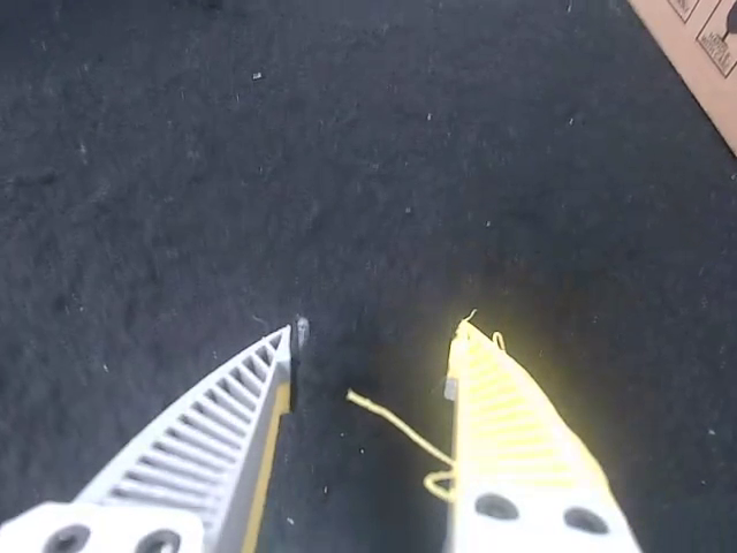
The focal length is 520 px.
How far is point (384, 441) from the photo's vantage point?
0.495 ft

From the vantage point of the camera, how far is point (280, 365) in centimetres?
11.5

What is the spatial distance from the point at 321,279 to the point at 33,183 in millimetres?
114

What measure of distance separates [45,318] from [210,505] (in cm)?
12.2

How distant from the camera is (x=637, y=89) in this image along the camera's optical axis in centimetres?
20.6

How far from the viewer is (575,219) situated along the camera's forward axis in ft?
0.59

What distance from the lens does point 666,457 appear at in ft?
0.48

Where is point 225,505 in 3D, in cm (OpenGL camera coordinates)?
(-2.0, -3.5, -7.8)

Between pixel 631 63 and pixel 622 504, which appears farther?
pixel 631 63

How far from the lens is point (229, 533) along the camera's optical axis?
7.8 cm

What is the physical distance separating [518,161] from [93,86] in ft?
0.56

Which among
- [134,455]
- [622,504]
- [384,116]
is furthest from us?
[384,116]

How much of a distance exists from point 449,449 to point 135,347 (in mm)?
101

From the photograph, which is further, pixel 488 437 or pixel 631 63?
pixel 631 63

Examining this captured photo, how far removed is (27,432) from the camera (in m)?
0.15

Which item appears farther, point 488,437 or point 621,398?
point 621,398

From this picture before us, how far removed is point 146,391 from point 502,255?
12.1 centimetres

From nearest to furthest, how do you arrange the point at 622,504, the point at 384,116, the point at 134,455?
the point at 134,455
the point at 622,504
the point at 384,116

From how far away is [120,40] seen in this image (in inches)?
8.88

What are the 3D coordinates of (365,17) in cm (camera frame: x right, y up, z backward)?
(0.3, 10.9, -22.8)

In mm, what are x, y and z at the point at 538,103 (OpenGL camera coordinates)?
(70, 65, -204)

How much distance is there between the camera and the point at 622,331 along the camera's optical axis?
16.3 cm

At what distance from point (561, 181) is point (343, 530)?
0.14m
